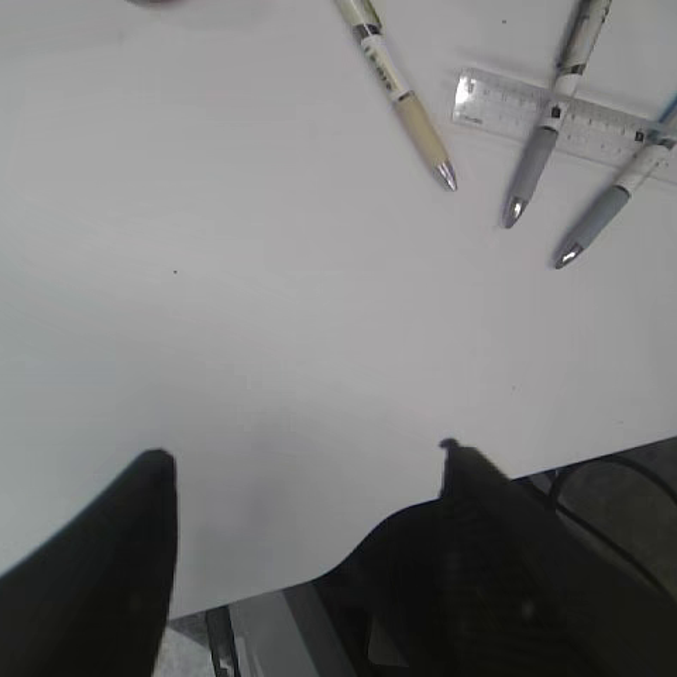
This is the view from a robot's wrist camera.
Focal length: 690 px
Considering only straight-line distance, is the pen located at (426, 137) within 0.1 m of the gripper's fingertips? (Y/N)
Answer:
N
What should the robot do to move the pen located at (426, 137) to where the ruler located at (504, 106) is? Give the distances along the camera's left/right, up/down and forward/back. Report lengths in meters.
Answer:
Right by 0.044 m / up by 0.020 m / forward by 0.015 m
